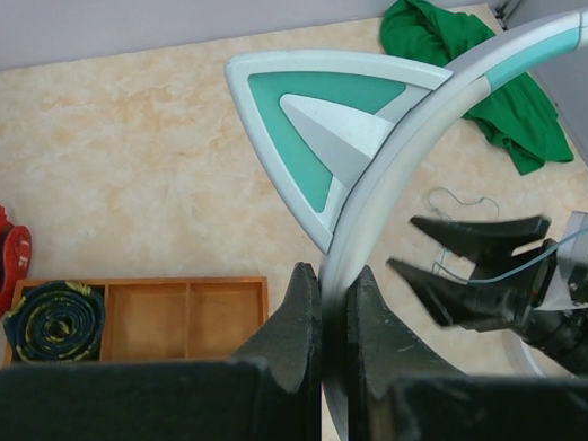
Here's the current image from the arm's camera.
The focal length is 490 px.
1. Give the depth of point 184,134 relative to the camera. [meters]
0.681 meters
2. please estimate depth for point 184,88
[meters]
0.709 meters
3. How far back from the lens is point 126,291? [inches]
22.7 inches
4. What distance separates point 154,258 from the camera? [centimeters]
61.1 centimeters
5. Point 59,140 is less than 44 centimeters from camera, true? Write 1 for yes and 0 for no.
0
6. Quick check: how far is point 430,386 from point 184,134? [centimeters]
67.9 centimeters
